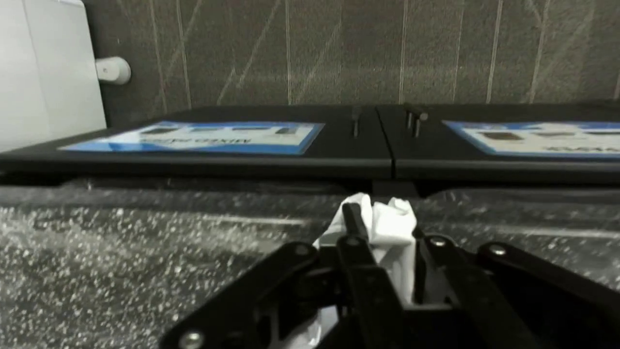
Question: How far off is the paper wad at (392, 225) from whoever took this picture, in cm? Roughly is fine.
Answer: about 15 centimeters

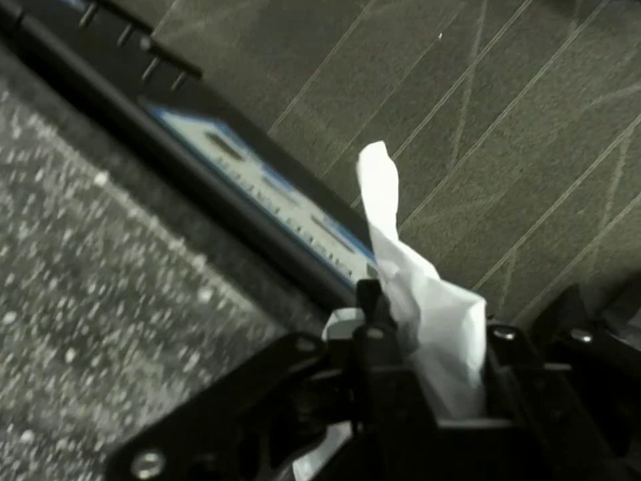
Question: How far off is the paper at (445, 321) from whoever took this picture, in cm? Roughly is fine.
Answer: about 13 centimeters

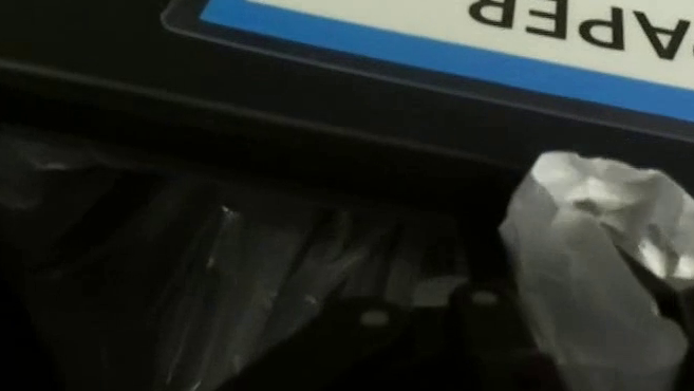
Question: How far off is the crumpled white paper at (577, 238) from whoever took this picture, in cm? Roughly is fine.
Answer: about 14 centimeters

